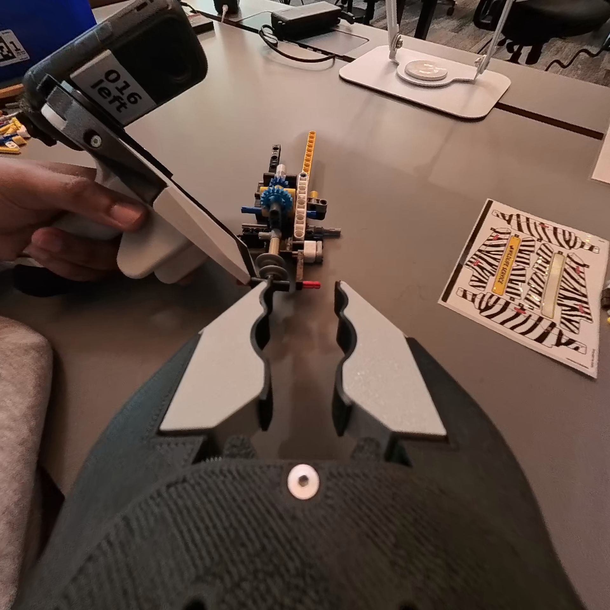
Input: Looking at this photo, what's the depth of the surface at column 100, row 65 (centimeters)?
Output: Approximately 15.6 cm
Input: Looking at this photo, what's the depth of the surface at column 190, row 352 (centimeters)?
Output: Approximately 8.5 cm
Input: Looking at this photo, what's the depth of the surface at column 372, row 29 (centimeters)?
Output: Approximately 50.1 cm
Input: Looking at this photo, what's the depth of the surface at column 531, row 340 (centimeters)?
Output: Approximately 18.2 cm
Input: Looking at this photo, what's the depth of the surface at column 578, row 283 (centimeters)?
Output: Approximately 20.7 cm
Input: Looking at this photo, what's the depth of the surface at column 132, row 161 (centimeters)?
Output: Approximately 12.9 cm
